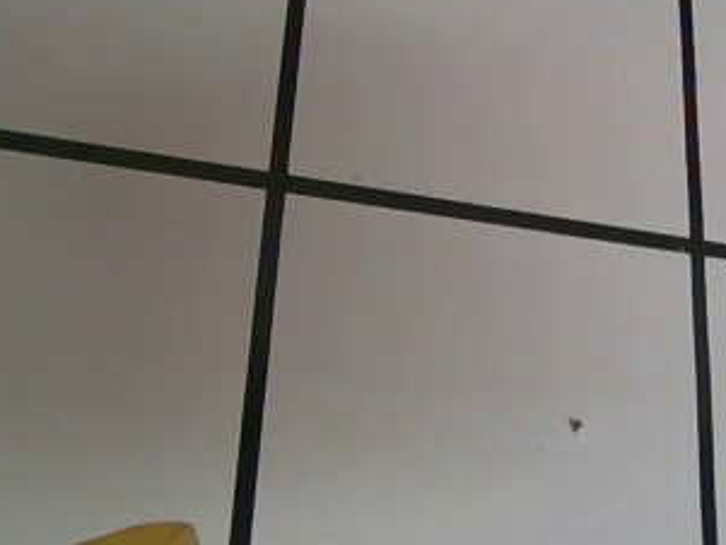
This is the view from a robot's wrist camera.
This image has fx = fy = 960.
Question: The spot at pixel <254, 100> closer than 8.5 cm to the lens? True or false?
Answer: false

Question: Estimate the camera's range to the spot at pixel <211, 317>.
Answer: Estimated at 18.9 cm.

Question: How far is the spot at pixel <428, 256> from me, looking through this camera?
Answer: Around 20.2 cm.

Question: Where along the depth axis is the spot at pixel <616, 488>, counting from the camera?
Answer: Roughly 20.0 cm from the viewpoint.

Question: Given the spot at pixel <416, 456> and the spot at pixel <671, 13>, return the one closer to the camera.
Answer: The spot at pixel <416, 456>, by the look of it.

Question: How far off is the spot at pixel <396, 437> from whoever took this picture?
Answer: Close to 19.1 cm.

